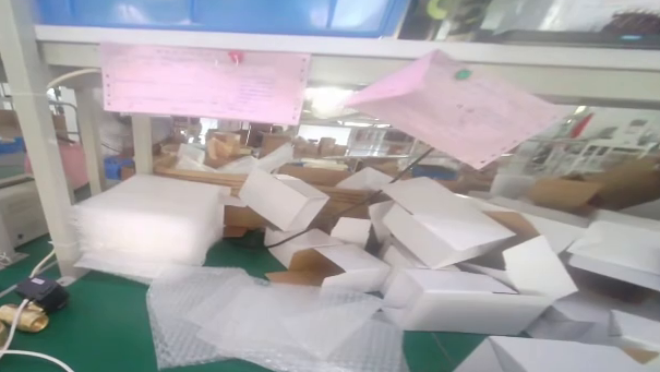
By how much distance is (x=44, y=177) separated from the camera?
426mm

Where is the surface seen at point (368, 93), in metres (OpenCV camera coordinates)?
(0.031, -0.118, 0.420)

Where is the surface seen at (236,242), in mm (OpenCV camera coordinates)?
(-210, 169, 790)

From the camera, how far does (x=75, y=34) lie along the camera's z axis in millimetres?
406

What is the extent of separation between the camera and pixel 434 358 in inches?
19.69

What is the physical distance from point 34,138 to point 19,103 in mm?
54

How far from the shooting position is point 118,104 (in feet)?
1.340

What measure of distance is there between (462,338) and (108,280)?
0.599 meters

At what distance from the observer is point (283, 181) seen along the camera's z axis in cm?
75.3

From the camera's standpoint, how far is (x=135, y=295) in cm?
47.1

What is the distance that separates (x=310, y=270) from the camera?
2.174ft

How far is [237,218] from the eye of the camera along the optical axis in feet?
2.826

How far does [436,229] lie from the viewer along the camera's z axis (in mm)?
585

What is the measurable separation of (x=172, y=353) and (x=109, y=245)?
260mm

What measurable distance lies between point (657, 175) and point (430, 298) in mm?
744

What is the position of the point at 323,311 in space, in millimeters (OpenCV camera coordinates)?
(-2, 247, 506)
